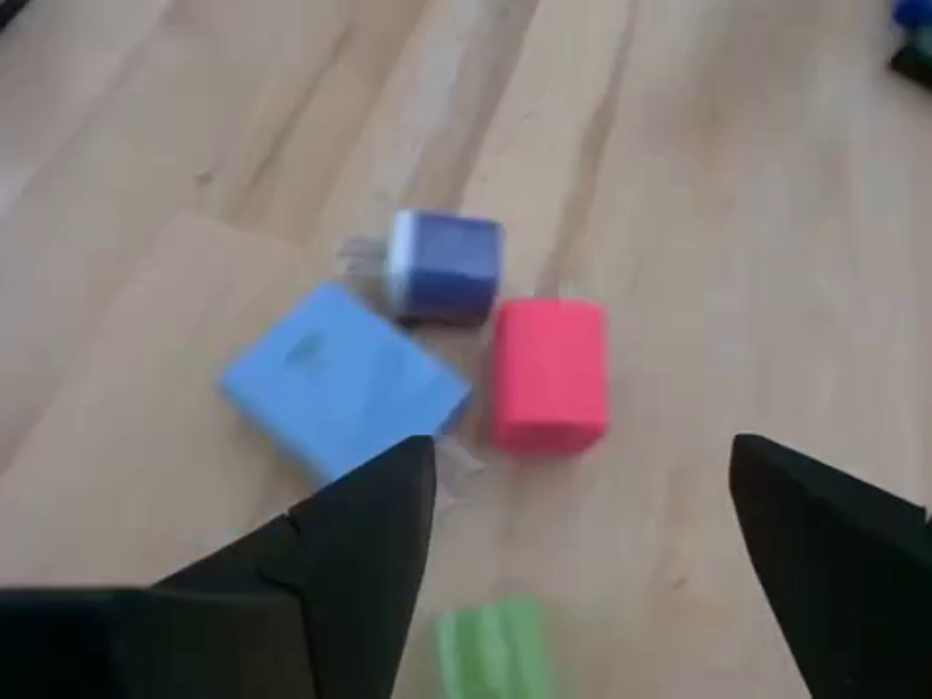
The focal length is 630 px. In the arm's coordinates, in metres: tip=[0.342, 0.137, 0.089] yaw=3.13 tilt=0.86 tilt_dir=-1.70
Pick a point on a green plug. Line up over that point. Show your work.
Green plug: pixel (490, 637)
Going straight down, the gripper lands at: (516, 554)
Offset right in the picture ≈ -0.010 m
Offset up in the picture ≈ -0.024 m
Picture right, in the arm's axes = (cos(yaw), sin(yaw)) = (cos(3.13), sin(3.13)) = (-1.000, 0.012)
Picture up, in the arm's axes = (-sin(yaw), cos(yaw)) = (-0.012, -1.000)
Move = offset right · picture right + offset up · picture up = -0.010 · (-1.000, 0.012) + (-0.024) · (-0.012, -1.000) = (0.010, 0.024) m
New position = tip + move = (0.342, 0.137) + (0.010, 0.024) = (0.352, 0.161) m
Distance to move = √(0.010² + 0.024²) = 0.026 m
Already lined up (within 0.02 m)? 0.026 ≥ 0.02, so no
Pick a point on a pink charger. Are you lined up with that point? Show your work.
Pink charger: pixel (550, 385)
Going straight down, the gripper lands at: (516, 554)
Offset right in the picture ≈ 0.005 m
Offset up in the picture ≈ 0.040 m
Picture right, in the arm's axes = (cos(yaw), sin(yaw)) = (cos(3.13), sin(3.13)) = (-1.000, 0.012)
Picture up, in the arm's axes = (-sin(yaw), cos(yaw)) = (-0.012, -1.000)
Move = offset right · picture right + offset up · picture up = 0.005 · (-1.000, 0.012) + 0.040 · (-0.012, -1.000) = (-0.005, -0.040) m
New position = tip + move = (0.342, 0.137) + (-0.005, -0.040) = (0.337, 0.097) m
Distance to move = √((-0.005)² + (-0.040)²) = 0.040 m
Lined up (within 0.02 m)? 0.040 ≥ 0.02, so no
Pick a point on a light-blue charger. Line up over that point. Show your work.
Light-blue charger: pixel (344, 389)
Going straight down, the gripper lands at: (516, 554)
Offset right in the picture ≈ -0.051 m
Offset up in the picture ≈ 0.036 m
Picture right, in the arm's axes = (cos(yaw), sin(yaw)) = (cos(3.13), sin(3.13)) = (-1.000, 0.012)
Picture up, in the arm's axes = (-sin(yaw), cos(yaw)) = (-0.012, -1.000)
Move = offset right · picture right + offset up · picture up = -0.051 · (-1.000, 0.012) + 0.036 · (-0.012, -1.000) = (0.051, -0.037) m
New position = tip + move = (0.342, 0.137) + (0.051, -0.037) = (0.393, 0.100) m
Distance to move = √(0.051² + (-0.037)²) = 0.063 m
Already lined up (within 0.02 m)? 0.063 ≥ 0.02, so no
